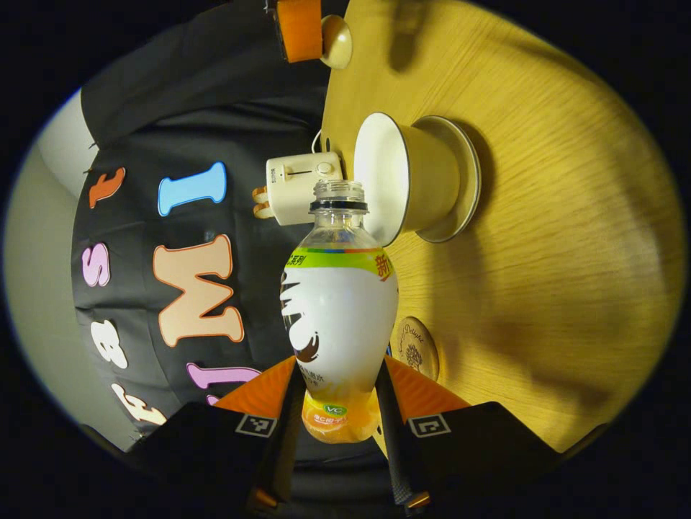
If I'm looking through this camera, how far away is the spot at pixel (414, 402), in mm? Answer in JSON.
Answer: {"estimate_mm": 82}
Seen from the camera, which is farther off, the spot at pixel (453, 283) or the spot at pixel (481, 306)? Answer in JSON.
Answer: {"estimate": "spot at pixel (453, 283)"}
Checking: how far is the spot at pixel (339, 307) from my camera right now, in mm? Answer in JSON.
Answer: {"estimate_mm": 92}
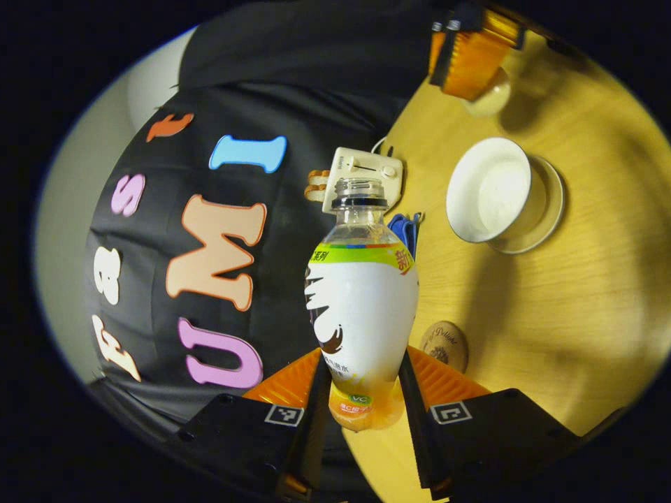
If I'm looking through this camera, how far away is the spot at pixel (428, 308), in mm? Answer in JSON.
Answer: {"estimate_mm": 302}
Seen from the camera, which is farther off, the spot at pixel (434, 194) or the spot at pixel (434, 344)? Answer in JSON.
Answer: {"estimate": "spot at pixel (434, 194)"}
Checking: how far is the spot at pixel (217, 318) from my camera right now, in mm? Answer in JSON.
Answer: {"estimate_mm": 621}
